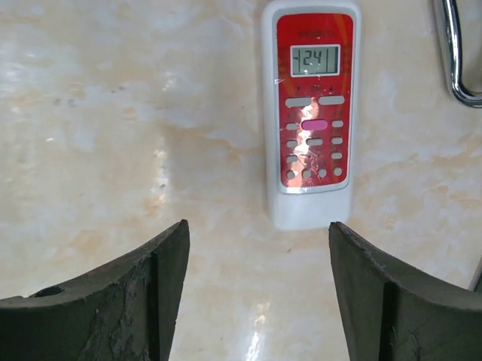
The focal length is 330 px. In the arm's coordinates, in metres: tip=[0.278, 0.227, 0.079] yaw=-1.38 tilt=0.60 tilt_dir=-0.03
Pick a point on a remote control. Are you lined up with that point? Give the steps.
Remote control: pixel (310, 113)
Where the gripper would land, going straight down: (245, 185)
Offset right in the picture ≈ 0.037 m
Offset up in the picture ≈ 0.047 m
Picture right, in the arm's axes = (cos(yaw), sin(yaw)) = (cos(-1.38), sin(-1.38)) = (0.190, -0.982)
Picture up, in the arm's axes = (-sin(yaw), cos(yaw)) = (0.982, 0.190)
Move = offset right · picture right + offset up · picture up = 0.037 · (0.190, -0.982) + 0.047 · (0.982, 0.190) = (0.053, -0.027) m
New position = tip + move = (0.278, 0.227) + (0.053, -0.027) = (0.331, 0.200) m
Distance to move = √(0.053² + (-0.027)²) = 0.059 m
Lined up (within 0.02 m)? 0.059 ≥ 0.02, so no
